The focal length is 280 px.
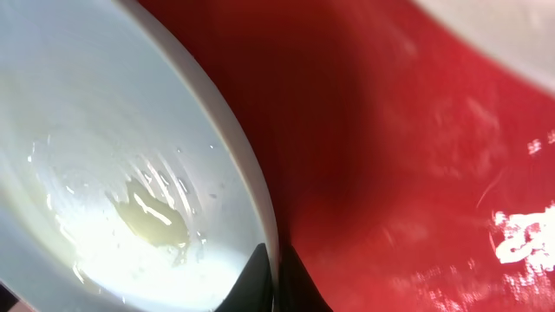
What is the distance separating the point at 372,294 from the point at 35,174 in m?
0.150

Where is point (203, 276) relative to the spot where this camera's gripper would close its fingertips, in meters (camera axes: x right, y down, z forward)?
(-0.028, 0.013, 0.016)

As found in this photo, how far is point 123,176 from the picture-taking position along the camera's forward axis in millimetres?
104

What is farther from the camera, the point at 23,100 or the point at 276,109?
the point at 23,100

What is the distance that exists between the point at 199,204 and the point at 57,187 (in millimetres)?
78

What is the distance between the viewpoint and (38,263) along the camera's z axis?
0.490ft

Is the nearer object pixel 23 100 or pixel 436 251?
pixel 436 251

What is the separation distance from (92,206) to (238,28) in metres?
0.101

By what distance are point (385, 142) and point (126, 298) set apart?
15.0 centimetres

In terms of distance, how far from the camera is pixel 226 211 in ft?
0.299

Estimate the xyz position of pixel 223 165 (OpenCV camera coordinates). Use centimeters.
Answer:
(-1.5, 0.3, 8.4)

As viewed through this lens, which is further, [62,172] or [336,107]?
[62,172]

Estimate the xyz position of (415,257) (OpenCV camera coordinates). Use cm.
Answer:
(4.1, 3.0, 8.2)

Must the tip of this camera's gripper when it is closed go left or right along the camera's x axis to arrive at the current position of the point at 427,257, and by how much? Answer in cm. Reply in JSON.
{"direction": "right", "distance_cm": 4.4}

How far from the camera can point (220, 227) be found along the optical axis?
0.096m

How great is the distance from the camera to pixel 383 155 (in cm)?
7.3

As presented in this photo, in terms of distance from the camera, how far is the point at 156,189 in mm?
100

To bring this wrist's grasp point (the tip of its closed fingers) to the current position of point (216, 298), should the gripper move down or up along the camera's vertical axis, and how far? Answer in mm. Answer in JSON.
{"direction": "down", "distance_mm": 25}

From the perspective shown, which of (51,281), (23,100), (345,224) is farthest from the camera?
(51,281)

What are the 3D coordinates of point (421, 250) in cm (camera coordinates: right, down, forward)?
(4.2, 2.7, 8.0)

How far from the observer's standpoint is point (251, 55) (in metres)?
0.074

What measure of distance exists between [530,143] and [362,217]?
0.138 ft

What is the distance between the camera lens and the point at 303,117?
7.6cm

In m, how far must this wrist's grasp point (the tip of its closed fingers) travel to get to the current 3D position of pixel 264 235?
0.012

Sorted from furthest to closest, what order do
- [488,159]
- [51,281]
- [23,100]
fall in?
[51,281], [23,100], [488,159]

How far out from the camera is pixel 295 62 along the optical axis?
71 millimetres
